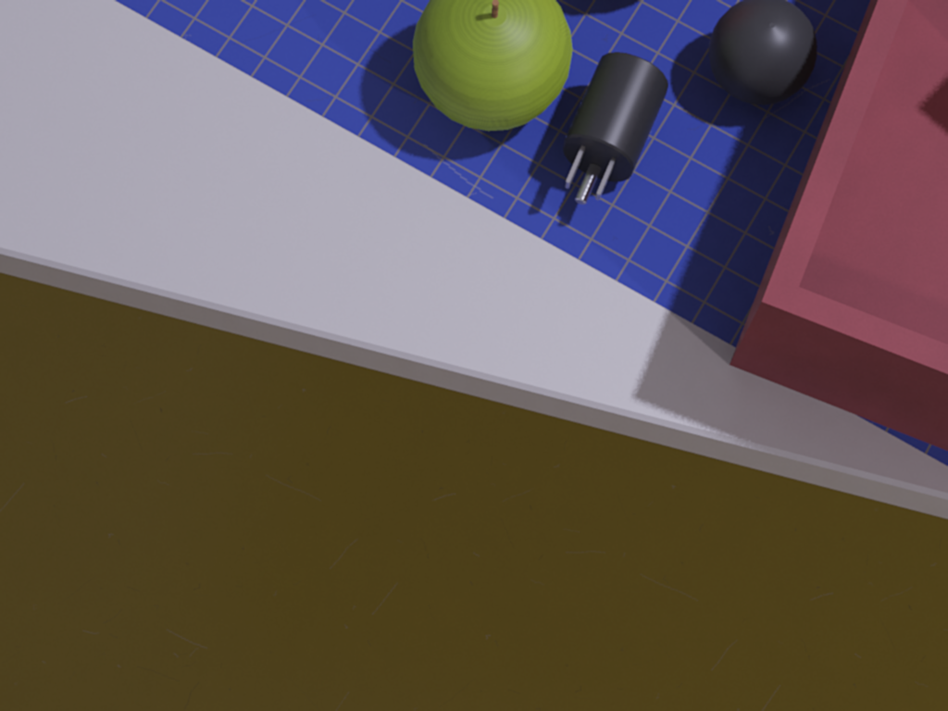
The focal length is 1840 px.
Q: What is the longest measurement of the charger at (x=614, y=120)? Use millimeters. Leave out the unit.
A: 61
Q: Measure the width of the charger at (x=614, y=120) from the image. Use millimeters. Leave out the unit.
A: 29
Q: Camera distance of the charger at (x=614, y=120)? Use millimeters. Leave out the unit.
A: 708
